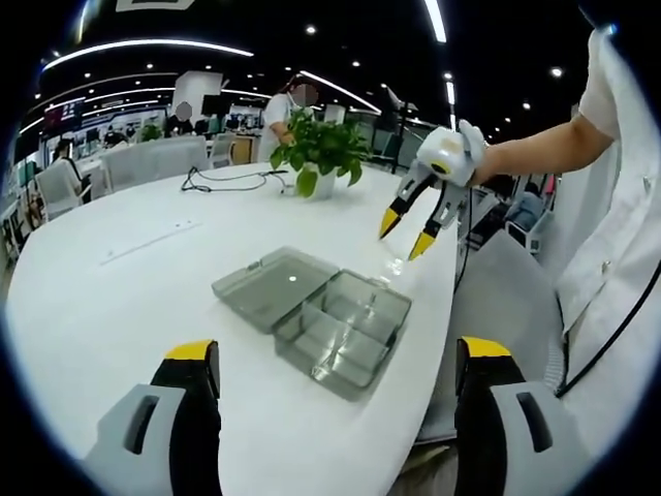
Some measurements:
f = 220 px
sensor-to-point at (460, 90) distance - 2990 mm
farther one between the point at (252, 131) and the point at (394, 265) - the point at (252, 131)
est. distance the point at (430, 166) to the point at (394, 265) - 258 mm
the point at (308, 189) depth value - 691 mm
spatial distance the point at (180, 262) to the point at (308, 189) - 468 mm
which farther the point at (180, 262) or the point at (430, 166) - the point at (180, 262)
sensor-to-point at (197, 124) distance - 2886 mm
